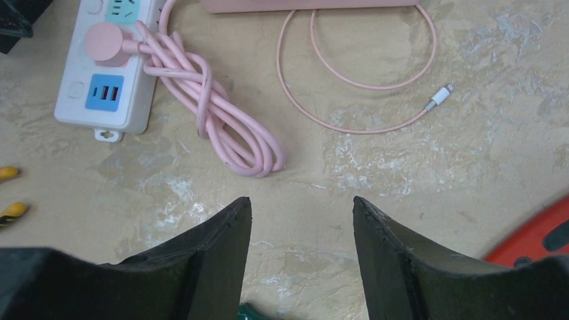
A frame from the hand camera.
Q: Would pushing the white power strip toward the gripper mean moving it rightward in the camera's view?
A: yes
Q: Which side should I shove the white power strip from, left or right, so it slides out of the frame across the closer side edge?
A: right
